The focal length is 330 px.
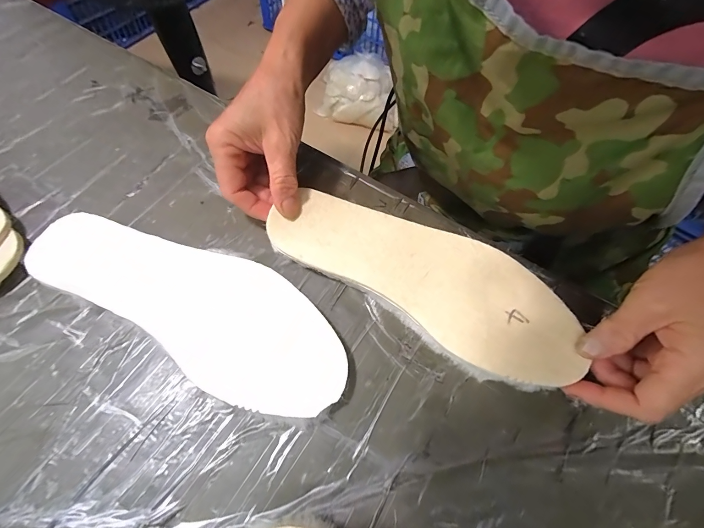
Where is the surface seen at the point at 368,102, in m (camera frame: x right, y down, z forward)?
(0.067, -0.661, 1.347)

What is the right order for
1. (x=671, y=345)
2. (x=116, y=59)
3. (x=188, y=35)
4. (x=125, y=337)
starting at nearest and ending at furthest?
(x=671, y=345)
(x=125, y=337)
(x=116, y=59)
(x=188, y=35)

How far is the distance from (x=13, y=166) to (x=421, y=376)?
40.5cm

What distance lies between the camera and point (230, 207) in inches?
11.72

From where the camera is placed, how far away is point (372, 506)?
20.6 centimetres

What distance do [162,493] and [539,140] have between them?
0.315 meters

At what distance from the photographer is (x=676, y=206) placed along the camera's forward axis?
177 millimetres

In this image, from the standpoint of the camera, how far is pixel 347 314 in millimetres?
261

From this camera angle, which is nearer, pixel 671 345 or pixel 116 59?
pixel 671 345

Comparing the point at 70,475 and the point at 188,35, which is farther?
the point at 188,35

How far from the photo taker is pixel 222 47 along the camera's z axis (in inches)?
64.36

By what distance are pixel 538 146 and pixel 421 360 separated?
0.164 meters

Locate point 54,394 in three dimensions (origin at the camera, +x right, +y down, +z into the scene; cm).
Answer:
(-20.4, 9.0, 22.5)

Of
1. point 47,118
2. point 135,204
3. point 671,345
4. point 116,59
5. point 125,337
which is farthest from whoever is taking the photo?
point 116,59

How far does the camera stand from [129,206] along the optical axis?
29.1 cm

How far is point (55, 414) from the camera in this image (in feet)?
0.719

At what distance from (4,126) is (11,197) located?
9.4 cm

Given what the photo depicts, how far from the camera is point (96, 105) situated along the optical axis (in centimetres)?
34.1

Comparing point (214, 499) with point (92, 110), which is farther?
point (92, 110)

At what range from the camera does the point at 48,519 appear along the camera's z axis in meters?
0.194

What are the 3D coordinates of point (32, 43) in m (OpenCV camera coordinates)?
(-0.364, -0.251, 0.375)

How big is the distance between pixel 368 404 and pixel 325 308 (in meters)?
0.077

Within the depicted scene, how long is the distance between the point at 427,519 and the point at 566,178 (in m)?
0.225
